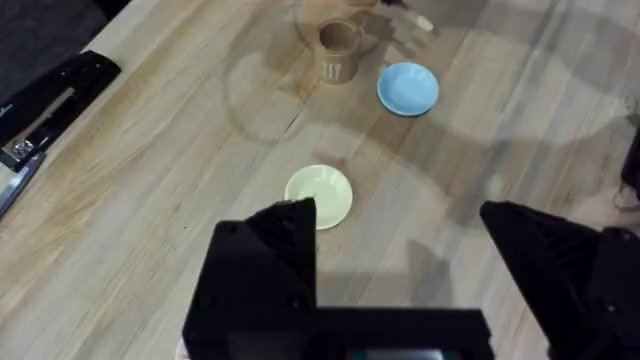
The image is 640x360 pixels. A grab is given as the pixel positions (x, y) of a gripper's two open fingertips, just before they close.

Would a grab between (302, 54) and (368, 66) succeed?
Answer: Yes

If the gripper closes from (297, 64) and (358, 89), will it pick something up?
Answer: No

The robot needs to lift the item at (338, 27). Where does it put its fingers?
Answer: [[306, 51], [367, 54]]

